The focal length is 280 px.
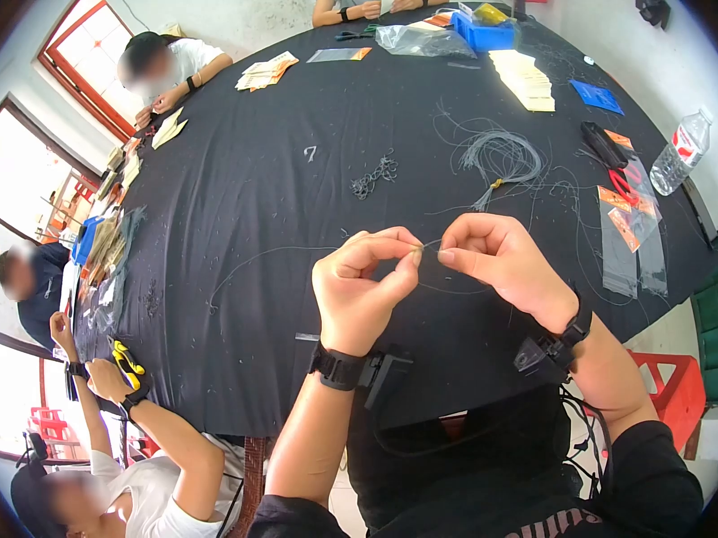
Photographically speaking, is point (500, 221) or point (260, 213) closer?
point (500, 221)

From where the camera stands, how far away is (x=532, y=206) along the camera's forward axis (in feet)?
1.050

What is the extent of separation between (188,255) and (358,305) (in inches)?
15.40

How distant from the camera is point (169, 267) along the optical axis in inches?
17.38

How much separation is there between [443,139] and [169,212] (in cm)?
58.2

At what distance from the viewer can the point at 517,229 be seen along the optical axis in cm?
21.7

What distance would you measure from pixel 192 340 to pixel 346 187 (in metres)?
0.348

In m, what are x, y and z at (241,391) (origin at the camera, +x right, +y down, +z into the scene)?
(-0.163, 0.171, 0.330)

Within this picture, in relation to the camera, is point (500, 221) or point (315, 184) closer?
point (500, 221)

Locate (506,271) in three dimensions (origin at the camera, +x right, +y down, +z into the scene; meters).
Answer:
(0.124, 0.002, 0.207)

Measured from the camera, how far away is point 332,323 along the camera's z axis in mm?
233

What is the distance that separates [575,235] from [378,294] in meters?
0.302

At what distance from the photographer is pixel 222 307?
38.1cm

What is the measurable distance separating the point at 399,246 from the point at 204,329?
0.336 metres

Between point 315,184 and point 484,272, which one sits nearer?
point 484,272

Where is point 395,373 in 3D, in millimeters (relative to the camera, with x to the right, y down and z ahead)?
(35, 101, 253)

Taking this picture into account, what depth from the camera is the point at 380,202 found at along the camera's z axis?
377 millimetres

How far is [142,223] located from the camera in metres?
0.534

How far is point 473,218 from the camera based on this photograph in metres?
0.233

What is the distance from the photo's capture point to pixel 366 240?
22.0 cm

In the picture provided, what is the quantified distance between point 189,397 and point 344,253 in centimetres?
36.2
